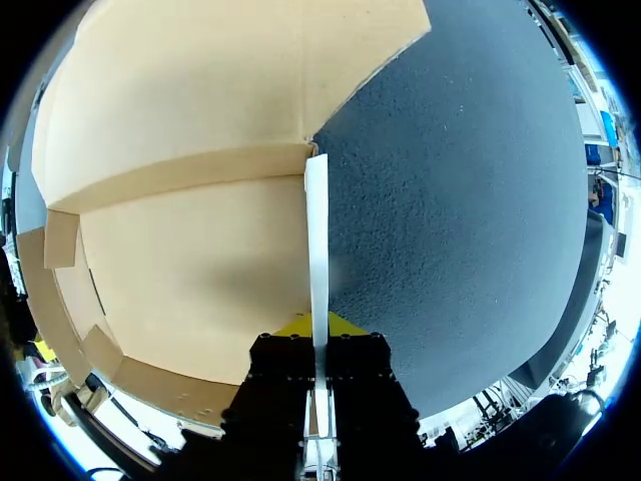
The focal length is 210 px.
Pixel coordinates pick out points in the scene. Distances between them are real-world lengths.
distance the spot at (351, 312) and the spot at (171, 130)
About 135 mm, straight-line.
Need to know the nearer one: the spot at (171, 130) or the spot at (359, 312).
The nearer one is the spot at (171, 130).
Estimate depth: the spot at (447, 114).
Looks like 88 mm.
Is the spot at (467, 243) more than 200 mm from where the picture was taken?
No
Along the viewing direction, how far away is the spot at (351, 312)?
110 mm, roughly.
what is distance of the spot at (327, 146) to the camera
It's 89 mm away.
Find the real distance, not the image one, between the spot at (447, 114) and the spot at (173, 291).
roughly 185 mm
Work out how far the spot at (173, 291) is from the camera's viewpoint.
Maybe 97 mm.
